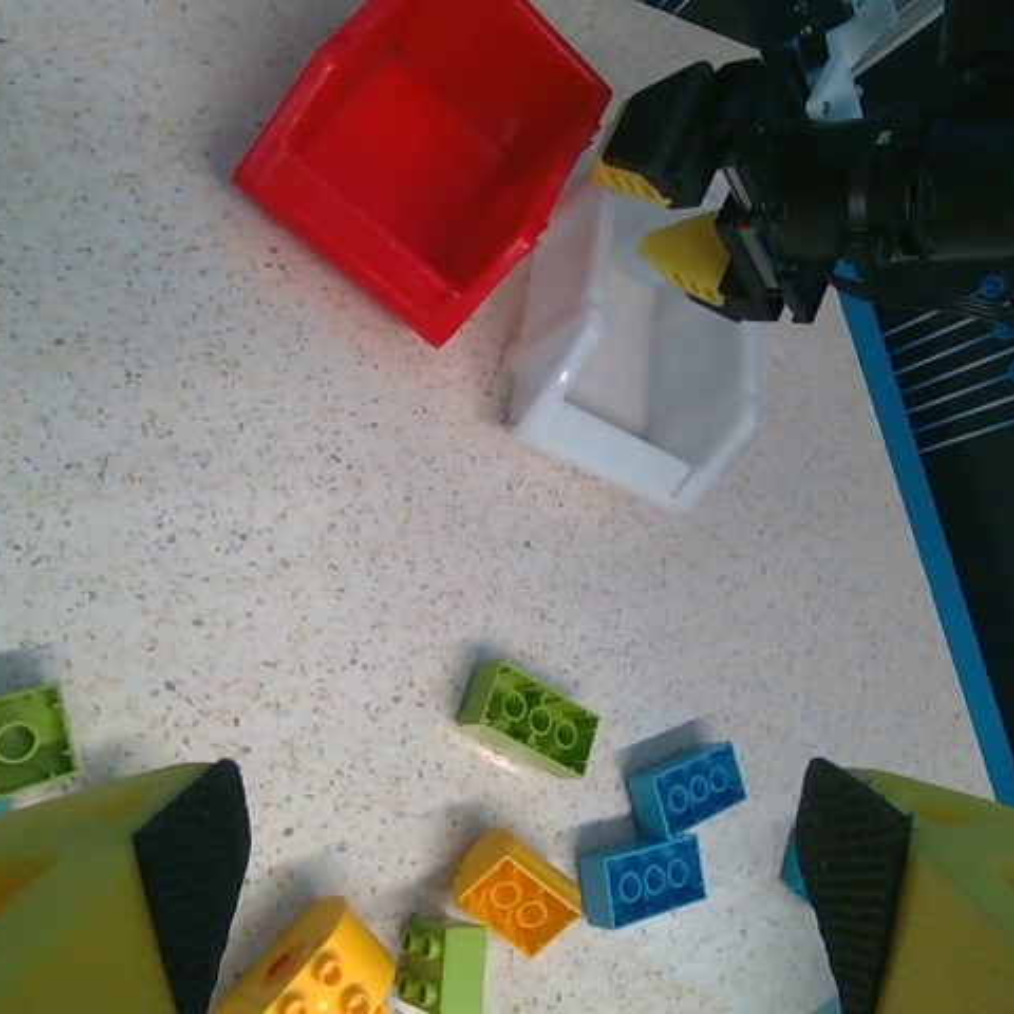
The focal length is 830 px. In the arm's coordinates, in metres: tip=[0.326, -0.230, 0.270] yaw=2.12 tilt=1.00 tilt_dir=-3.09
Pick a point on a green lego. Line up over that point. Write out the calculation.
Green lego: at (531, 719)
Where the gripper would land: (92, 809)
Error right in the image ~ 0.182 m
Error up in the image ~ 0.043 m
Image right, in the arm's axes = (cos(yaw), sin(yaw)) = (cos(2.12), sin(2.12)) = (-0.522, 0.853)
Image up, in the arm's axes = (-sin(yaw), cos(yaw)) = (-0.853, -0.522)
Move = error right * image right + error up * image up = 0.182 * (-0.522, 0.853) + 0.043 * (-0.853, -0.522) = (-0.132, 0.133) m
Goal = tip + move = (0.326, -0.230) + (-0.132, 0.133) = (0.194, -0.097) m
Length of the move = sqrt((-0.132)**2 + 0.133**2) = 0.187 m
Lined up to begin with (within 0.02 m)? 0.187 >= 0.02, so no
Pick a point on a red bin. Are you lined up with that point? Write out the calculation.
Red bin: at (419, 159)
Where the gripper would land: (92, 809)
Error right in the image ~ 0.107 m
Error up in the image ~ 0.343 m
Image right, in the arm's axes = (cos(yaw), sin(yaw)) = (cos(2.12), sin(2.12)) = (-0.522, 0.853)
Image up, in the arm's axes = (-sin(yaw), cos(yaw)) = (-0.853, -0.522)
Move = error right * image right + error up * image up = 0.107 * (-0.522, 0.853) + 0.343 * (-0.853, -0.522) = (-0.348, -0.088) m
Goal = tip + move = (0.326, -0.230) + (-0.348, -0.088) = (-0.022, -0.318) m
Length of the move = sqrt((-0.348)**2 + (-0.088)**2) = 0.359 m
Lined up (within 0.02 m)? 0.359 >= 0.02, so no
